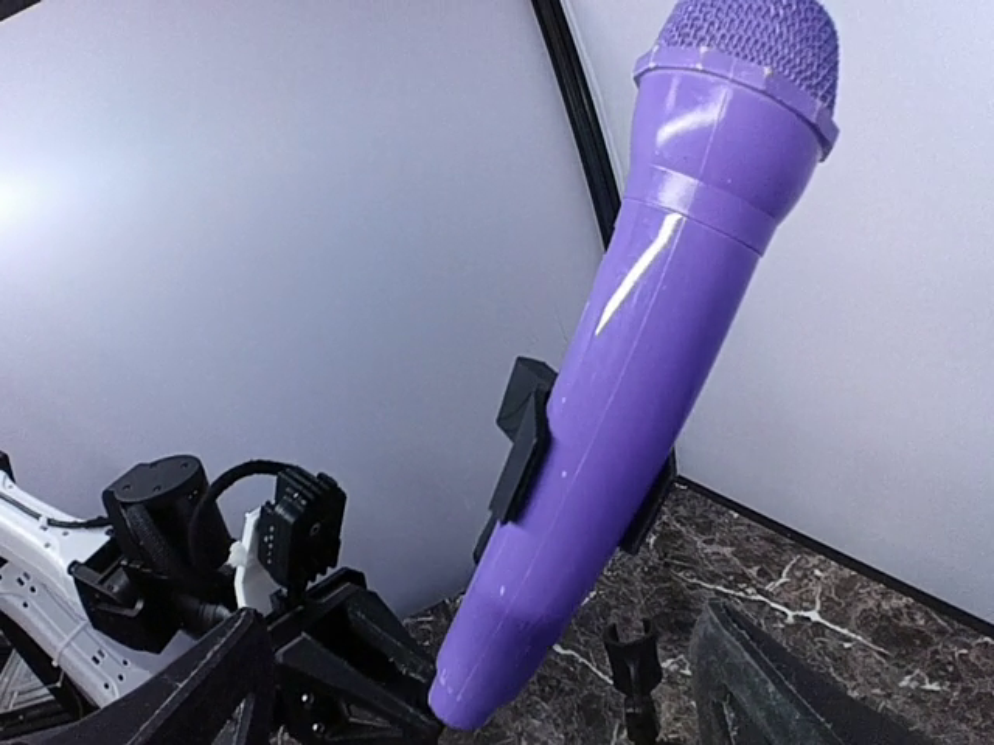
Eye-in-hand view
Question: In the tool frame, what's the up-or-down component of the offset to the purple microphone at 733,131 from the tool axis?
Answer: up: 0.092 meters

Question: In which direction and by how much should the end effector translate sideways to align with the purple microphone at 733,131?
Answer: right: 0.049 meters

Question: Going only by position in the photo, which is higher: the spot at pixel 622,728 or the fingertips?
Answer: the fingertips

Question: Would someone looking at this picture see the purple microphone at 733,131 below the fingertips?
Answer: no

